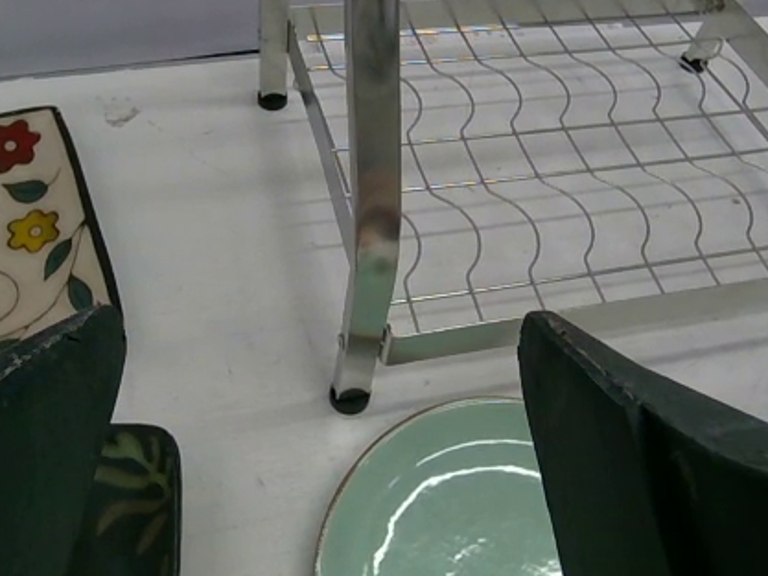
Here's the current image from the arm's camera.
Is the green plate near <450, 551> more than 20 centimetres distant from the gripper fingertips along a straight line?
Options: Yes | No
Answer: Yes
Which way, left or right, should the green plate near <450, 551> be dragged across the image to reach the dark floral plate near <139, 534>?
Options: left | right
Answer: left
